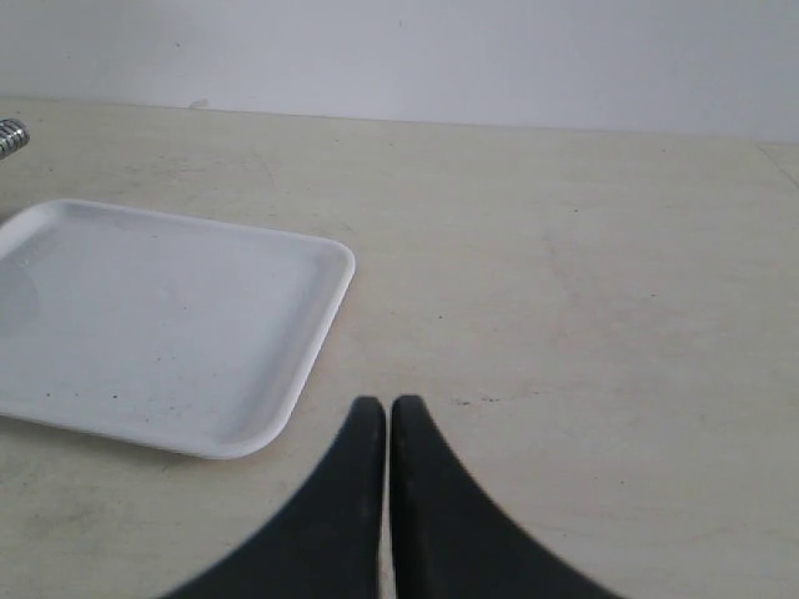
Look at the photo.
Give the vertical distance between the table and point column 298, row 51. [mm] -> 67 mm
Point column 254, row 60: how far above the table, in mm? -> 55 mm
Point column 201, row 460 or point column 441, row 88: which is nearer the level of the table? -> point column 201, row 460
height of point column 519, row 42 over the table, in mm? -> 89 mm
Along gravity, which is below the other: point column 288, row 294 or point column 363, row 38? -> point column 288, row 294
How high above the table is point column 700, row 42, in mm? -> 99 mm
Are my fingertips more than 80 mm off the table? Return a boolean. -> true
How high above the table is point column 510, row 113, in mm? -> 16 mm
